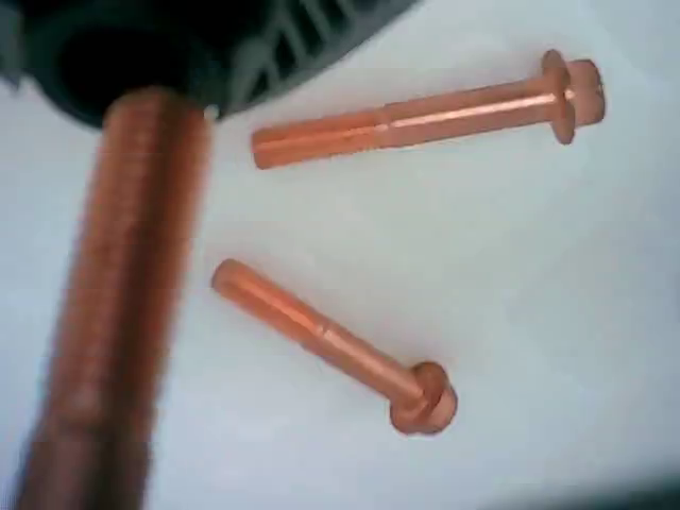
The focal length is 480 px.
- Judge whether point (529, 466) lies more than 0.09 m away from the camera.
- yes
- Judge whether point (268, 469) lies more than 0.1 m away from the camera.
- yes
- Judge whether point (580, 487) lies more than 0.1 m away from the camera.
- yes
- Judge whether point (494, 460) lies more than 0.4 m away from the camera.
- no
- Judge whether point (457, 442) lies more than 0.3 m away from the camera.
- no
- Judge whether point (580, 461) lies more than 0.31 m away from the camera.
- no
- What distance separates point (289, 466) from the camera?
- That's 0.180 m.
